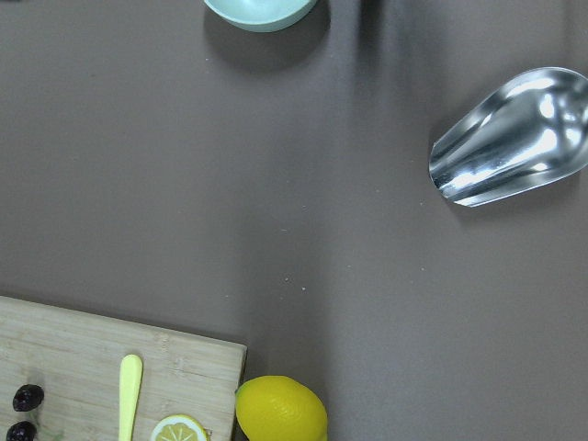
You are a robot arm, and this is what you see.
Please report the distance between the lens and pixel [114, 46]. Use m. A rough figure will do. Estimated at 0.47 m.
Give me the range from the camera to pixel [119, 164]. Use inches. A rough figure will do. Looks like 18 in.
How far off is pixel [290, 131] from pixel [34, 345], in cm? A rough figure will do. ~35 cm
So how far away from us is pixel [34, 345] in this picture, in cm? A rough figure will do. Depth: 45 cm.
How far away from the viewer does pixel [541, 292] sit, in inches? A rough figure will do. 16 in from the camera.
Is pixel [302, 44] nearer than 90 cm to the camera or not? yes
